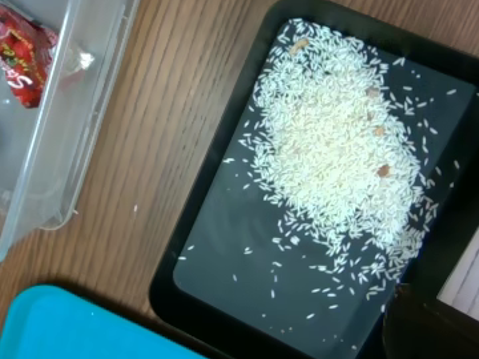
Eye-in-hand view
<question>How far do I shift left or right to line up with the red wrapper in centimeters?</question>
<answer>left 12.6 cm</answer>
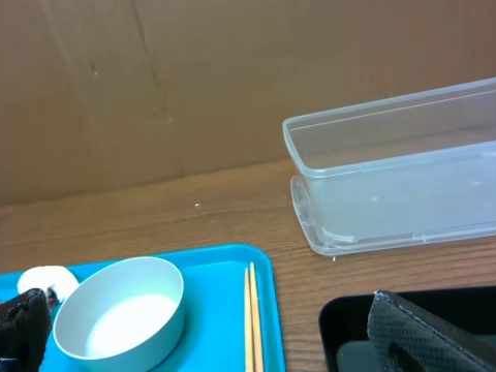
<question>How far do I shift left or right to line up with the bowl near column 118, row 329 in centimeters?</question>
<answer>left 9.1 cm</answer>
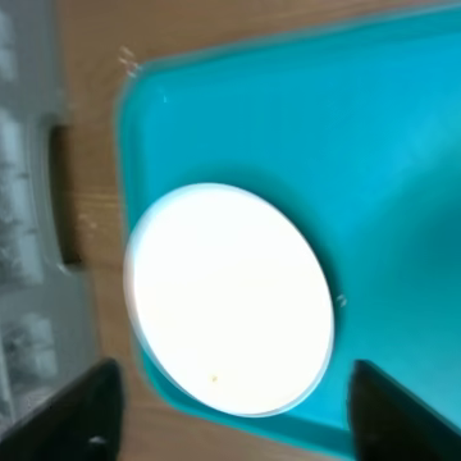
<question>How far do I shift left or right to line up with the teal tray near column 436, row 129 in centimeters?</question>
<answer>right 12.3 cm</answer>
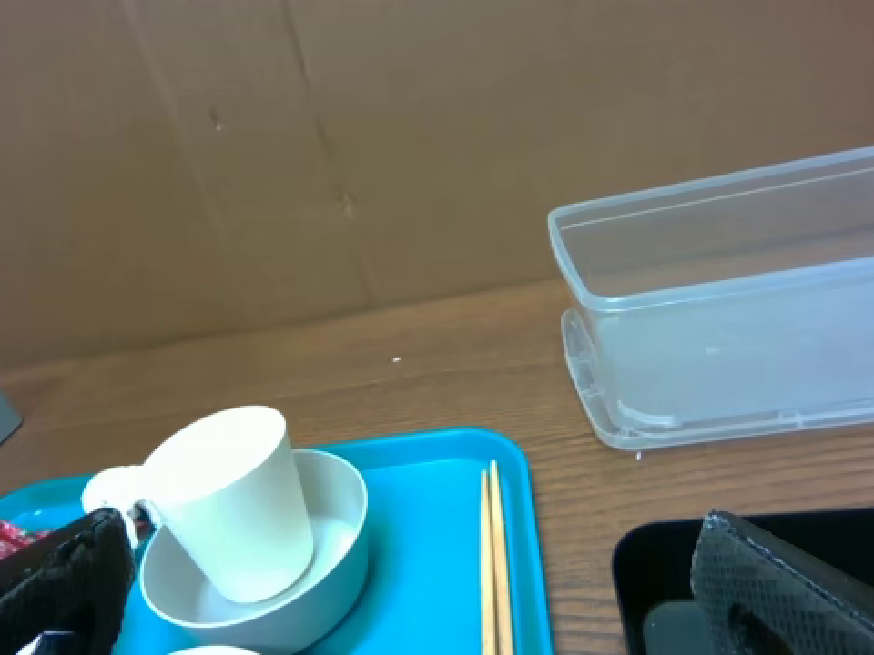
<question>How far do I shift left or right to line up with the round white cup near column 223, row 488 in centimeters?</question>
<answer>left 8.7 cm</answer>
